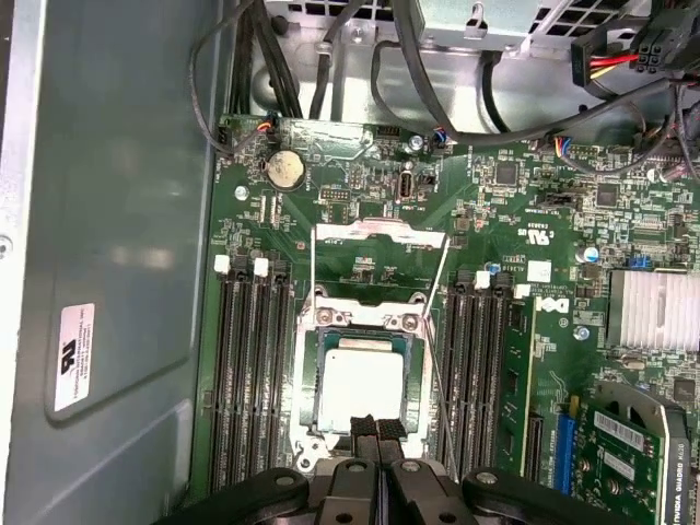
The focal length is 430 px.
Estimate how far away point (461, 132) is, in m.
0.227
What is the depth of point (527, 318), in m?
0.213
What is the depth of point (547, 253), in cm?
24.1
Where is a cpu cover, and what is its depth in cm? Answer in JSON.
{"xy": [378, 231], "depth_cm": 23.8}
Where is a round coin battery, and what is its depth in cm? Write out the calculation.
Pixel: (286, 167)
Opposite edges: (271, 156), (300, 184)
Apparent size = √((300 - 271)² + (184 - 156)²) = 40 px
Real size ≈ 2.2 cm
Distance = focal length × real size / apparent size = 430 × 2.2 / 40 = 23.7 cm
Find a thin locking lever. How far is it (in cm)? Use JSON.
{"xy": [435, 363], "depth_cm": 23.4}
